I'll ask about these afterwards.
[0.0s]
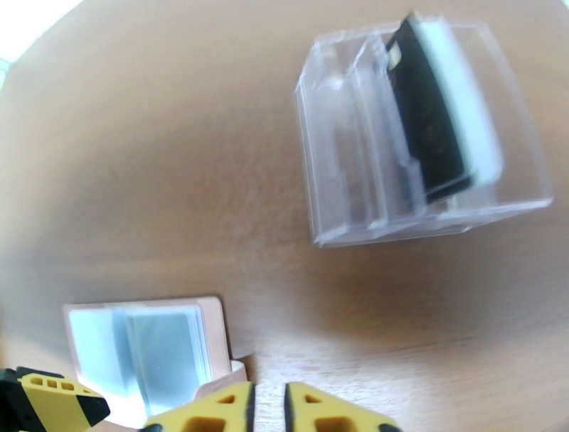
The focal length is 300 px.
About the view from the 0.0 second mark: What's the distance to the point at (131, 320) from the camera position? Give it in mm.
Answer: 182mm
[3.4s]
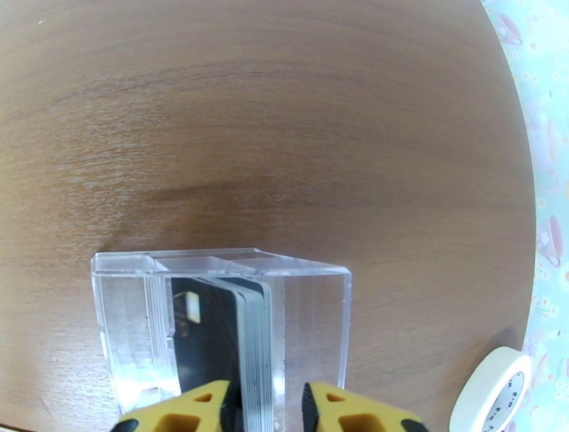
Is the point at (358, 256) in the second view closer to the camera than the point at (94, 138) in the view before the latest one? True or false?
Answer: true
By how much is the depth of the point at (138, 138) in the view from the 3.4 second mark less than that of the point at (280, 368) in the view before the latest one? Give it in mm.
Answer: 24mm
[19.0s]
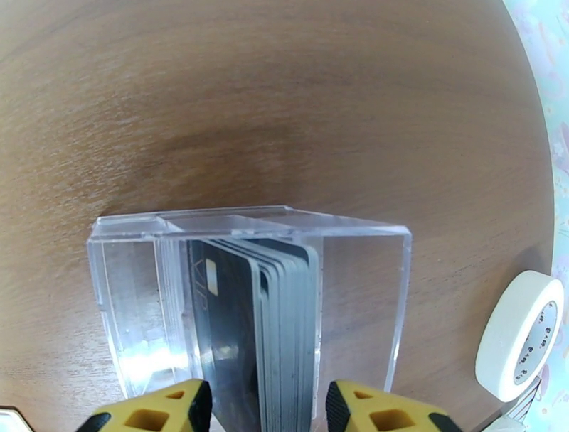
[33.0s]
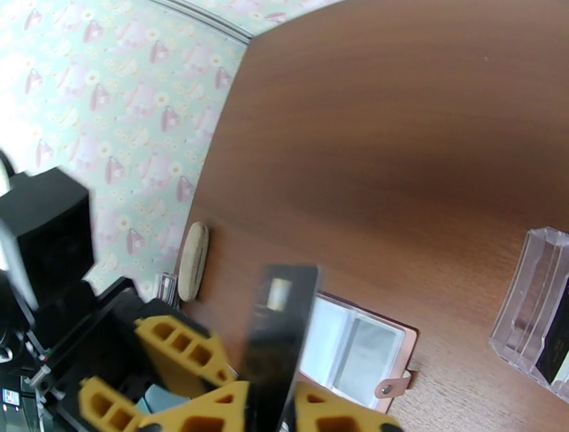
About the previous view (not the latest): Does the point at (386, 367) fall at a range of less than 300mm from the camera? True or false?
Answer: true
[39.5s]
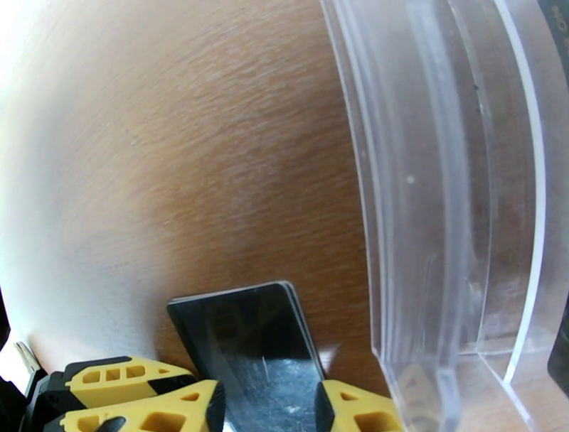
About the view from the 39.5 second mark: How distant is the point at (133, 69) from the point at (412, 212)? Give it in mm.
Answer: 99mm
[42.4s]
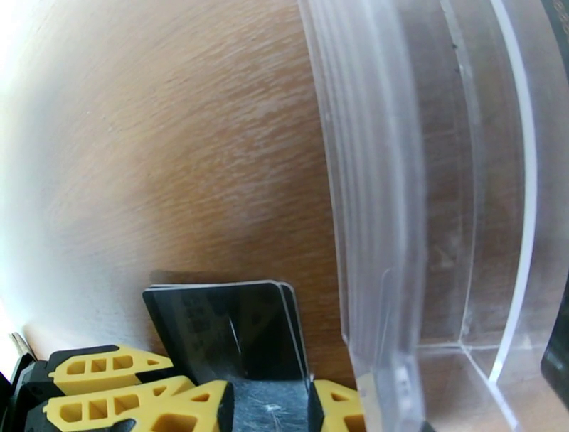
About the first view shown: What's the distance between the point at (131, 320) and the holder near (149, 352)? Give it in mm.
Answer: 25mm
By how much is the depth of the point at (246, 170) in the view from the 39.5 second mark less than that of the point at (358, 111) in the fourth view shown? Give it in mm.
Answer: 283mm
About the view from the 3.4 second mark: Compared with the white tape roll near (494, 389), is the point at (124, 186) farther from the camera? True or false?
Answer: false
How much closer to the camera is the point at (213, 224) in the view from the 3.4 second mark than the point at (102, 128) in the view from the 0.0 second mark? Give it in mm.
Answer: 64mm
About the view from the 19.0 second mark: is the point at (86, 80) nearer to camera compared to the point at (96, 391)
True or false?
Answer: true
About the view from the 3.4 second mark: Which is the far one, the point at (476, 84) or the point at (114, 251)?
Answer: the point at (476, 84)
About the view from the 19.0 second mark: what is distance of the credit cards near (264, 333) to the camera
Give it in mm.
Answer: 74mm
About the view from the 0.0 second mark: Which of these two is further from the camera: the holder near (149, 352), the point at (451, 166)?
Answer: the holder near (149, 352)
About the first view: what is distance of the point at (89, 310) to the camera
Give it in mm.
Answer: 194mm
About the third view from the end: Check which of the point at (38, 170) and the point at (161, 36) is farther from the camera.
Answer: the point at (161, 36)
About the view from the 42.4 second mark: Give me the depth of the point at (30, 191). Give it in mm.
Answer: 136mm
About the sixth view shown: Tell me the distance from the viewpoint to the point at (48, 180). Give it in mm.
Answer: 120mm
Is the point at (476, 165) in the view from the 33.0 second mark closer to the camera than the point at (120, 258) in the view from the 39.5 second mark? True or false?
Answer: false
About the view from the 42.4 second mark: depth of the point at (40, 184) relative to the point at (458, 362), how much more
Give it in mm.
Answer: 63mm
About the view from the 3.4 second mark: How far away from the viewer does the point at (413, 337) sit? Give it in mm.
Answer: 192mm
